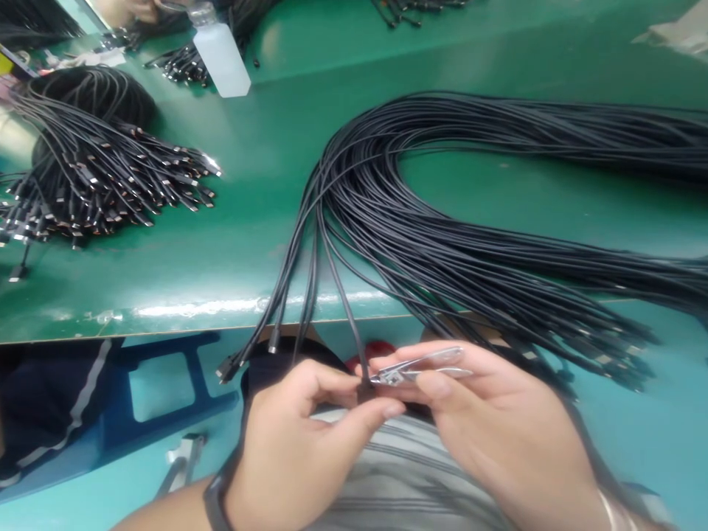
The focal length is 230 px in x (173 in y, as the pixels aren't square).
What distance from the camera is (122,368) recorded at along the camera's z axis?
0.44 m

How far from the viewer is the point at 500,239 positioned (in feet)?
0.80

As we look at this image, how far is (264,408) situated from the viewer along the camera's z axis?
0.13 m

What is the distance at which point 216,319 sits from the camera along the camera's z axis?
215 mm

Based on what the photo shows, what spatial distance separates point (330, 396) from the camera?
0.17 metres

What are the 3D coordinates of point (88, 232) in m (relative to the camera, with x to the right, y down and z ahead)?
(-0.348, -0.057, 0.239)

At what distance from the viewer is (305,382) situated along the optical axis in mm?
139

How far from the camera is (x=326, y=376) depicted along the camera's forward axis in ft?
0.48

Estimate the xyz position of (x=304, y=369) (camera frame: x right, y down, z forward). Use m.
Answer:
(-0.033, 0.088, 0.145)

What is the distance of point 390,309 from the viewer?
0.756 ft

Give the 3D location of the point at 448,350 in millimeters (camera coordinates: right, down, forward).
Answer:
(54, 68, 155)

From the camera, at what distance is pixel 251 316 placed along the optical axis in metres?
0.22
